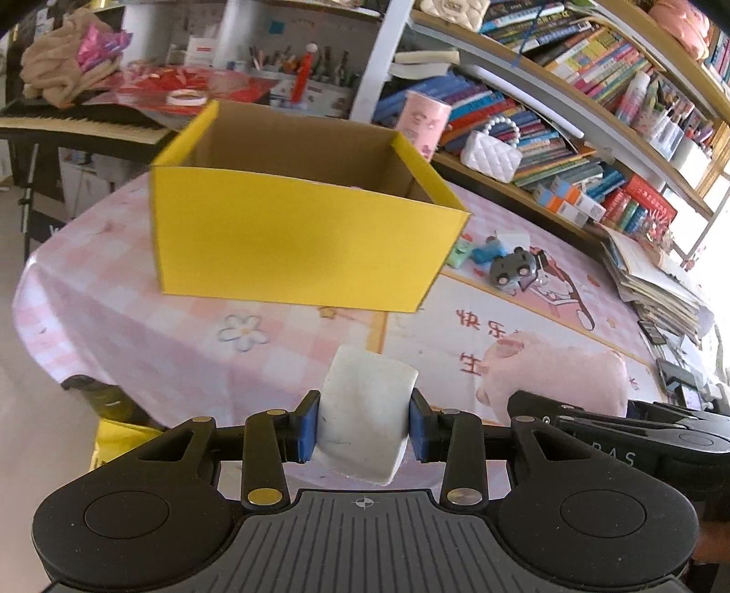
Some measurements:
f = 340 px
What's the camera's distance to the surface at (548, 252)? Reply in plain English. Its depth is about 59.9 cm.
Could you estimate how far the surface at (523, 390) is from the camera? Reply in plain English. Looks like 17.8 cm.
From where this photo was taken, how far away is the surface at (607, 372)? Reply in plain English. Somewhere near 16.9 cm.
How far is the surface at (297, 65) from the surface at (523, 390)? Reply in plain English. Somewhere around 95.1 cm.
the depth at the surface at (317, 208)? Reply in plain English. Close to 22.7 cm.
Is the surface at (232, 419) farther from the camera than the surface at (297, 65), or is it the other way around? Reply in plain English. The surface at (297, 65) is the more distant one.
